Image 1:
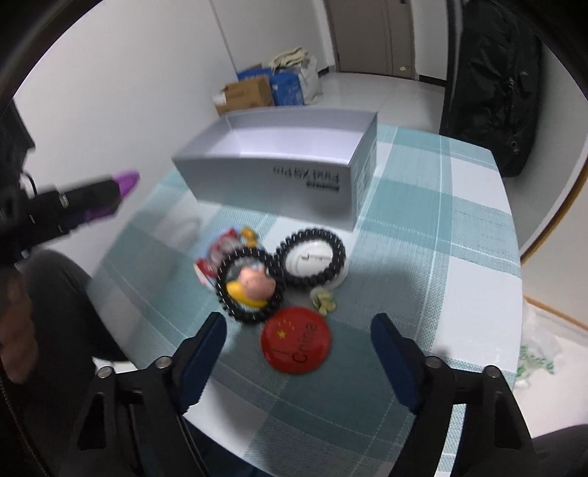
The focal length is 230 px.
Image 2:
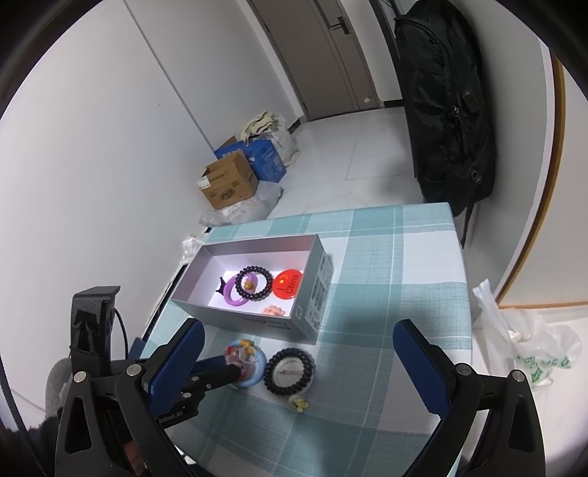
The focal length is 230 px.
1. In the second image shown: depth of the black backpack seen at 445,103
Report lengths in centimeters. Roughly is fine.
24cm
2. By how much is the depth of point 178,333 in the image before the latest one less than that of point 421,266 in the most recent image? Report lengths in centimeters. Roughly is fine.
7cm
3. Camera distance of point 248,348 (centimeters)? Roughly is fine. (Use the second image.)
23cm
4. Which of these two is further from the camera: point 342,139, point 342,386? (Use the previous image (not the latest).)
point 342,139
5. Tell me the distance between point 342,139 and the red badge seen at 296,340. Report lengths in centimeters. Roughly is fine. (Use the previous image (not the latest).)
19cm
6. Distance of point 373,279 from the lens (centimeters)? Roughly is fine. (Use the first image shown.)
15cm
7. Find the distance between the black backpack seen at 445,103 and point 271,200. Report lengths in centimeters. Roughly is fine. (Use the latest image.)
104cm
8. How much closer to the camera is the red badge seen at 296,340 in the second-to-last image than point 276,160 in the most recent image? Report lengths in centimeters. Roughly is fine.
125cm
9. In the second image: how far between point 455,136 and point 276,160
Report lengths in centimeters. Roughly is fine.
125cm
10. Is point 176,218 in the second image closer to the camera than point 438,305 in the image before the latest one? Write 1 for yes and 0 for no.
0
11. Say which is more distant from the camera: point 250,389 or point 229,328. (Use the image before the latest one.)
point 229,328
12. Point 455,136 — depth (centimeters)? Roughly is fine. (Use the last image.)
27cm
